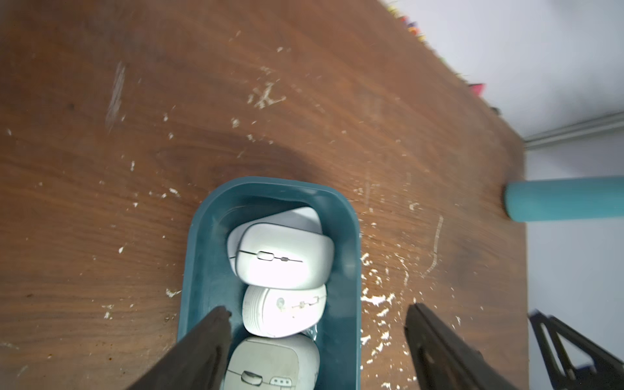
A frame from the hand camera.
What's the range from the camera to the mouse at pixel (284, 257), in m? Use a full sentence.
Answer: Measured from the camera, the mouse at pixel (284, 257) is 0.214m away.
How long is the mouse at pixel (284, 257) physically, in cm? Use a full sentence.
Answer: The longest side of the mouse at pixel (284, 257) is approximately 9.9cm.
